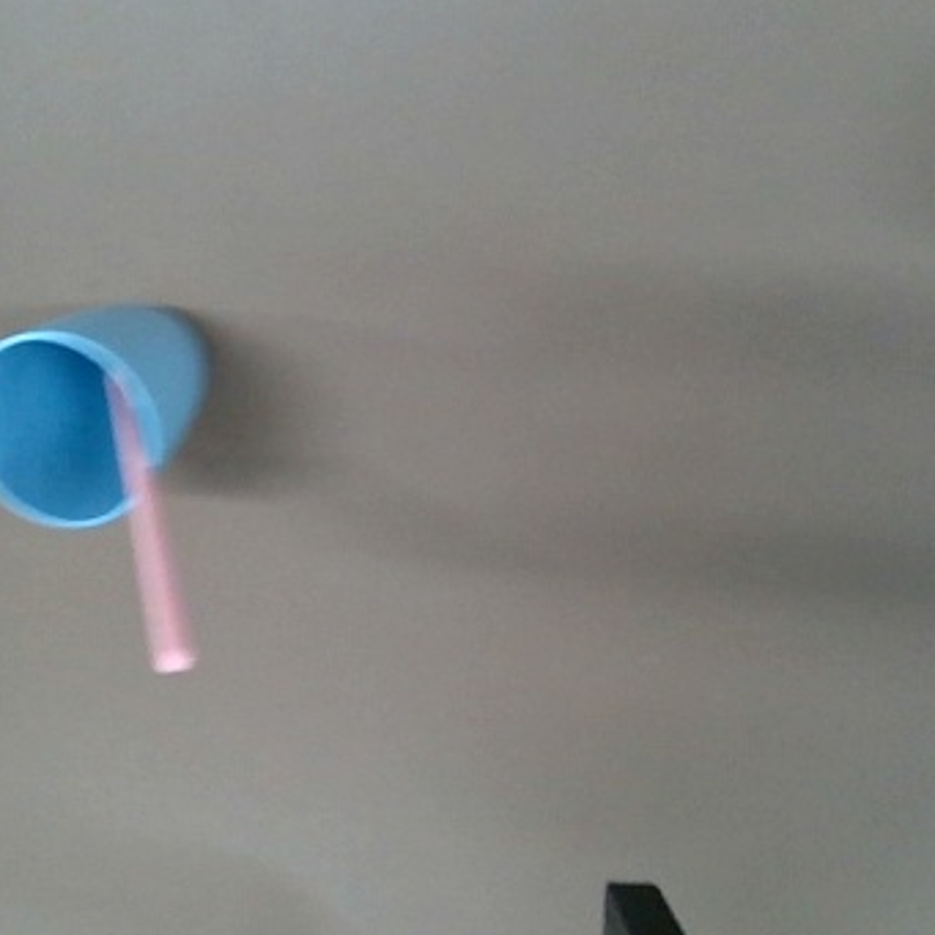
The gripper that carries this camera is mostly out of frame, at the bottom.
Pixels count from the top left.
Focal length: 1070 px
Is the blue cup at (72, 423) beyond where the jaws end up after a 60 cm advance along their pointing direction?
No
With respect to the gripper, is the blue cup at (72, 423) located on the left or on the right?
Left
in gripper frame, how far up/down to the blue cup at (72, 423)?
Up by 6.6 cm
